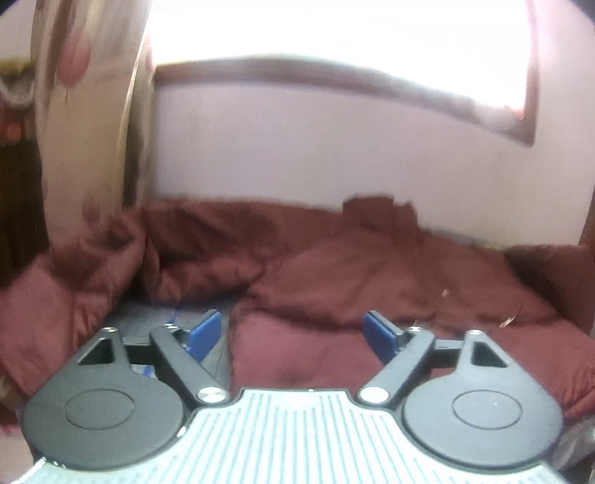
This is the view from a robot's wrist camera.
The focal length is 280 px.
1. Is the patterned curtain at <86, 112> set back farther from the camera than the spot at pixel <338, 274>?
Yes.
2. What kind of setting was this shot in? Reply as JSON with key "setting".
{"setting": "indoor room"}
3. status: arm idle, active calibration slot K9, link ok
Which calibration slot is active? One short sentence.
The active calibration slot is K9.
4. Guess how far the large garment at <335, 268> is from the lens. I need it in cm. Reply in plain English.
Maybe 35.5 cm.
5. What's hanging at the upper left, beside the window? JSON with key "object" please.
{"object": "curtain"}
6. What's the depth of the spot at pixel <215, 169> in this frame (cm)? Reply in plain English.
It's about 69.4 cm away.
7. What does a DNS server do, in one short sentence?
It translates domain names into IP addresses.
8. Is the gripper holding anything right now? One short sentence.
No, the gripper's jaws are open with nothing held between them.
